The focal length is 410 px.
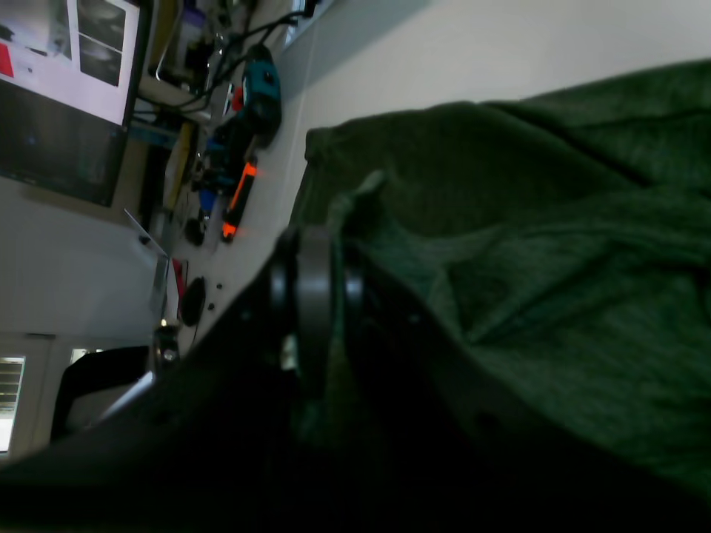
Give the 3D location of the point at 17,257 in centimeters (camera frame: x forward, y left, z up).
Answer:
(101.7, 90.0, 2.3)

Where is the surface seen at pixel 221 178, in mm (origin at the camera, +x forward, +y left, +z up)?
(590, 200, 131)

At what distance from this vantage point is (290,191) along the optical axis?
426mm

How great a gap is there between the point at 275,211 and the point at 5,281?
1.018m

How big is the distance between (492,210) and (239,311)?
0.165 metres

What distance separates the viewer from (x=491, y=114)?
0.708 feet

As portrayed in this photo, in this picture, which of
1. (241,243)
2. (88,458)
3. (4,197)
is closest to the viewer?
(88,458)

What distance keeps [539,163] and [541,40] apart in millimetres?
61

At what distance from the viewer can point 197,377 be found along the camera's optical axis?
0.216 ft

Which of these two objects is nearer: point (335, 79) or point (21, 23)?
point (335, 79)

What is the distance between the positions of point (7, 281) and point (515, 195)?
1.297 m

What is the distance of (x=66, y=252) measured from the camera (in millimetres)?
1067

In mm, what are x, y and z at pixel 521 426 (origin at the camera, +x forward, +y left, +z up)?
(57, -23, -22)

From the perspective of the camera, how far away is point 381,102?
0.308m

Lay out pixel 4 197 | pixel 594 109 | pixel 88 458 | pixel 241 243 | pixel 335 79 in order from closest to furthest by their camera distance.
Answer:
pixel 88 458
pixel 594 109
pixel 335 79
pixel 241 243
pixel 4 197

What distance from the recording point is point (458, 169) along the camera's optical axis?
236 mm

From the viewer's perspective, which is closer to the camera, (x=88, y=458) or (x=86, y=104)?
(x=88, y=458)

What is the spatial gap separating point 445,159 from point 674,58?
110 millimetres

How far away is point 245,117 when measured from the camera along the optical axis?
1.598 ft

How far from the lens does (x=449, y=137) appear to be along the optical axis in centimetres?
24.1

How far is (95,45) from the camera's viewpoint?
1.946 feet

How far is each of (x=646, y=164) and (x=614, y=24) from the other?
0.064 m

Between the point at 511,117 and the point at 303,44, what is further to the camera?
the point at 303,44
